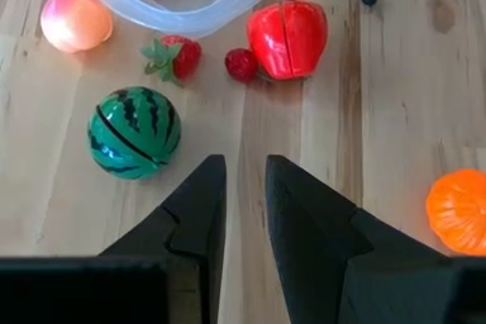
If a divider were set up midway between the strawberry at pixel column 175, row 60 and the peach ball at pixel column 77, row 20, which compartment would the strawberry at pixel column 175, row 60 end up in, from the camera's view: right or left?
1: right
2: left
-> 1
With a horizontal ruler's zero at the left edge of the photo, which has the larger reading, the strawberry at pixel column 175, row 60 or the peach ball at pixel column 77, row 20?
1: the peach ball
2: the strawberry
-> 2
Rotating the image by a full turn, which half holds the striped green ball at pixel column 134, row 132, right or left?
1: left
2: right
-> 1
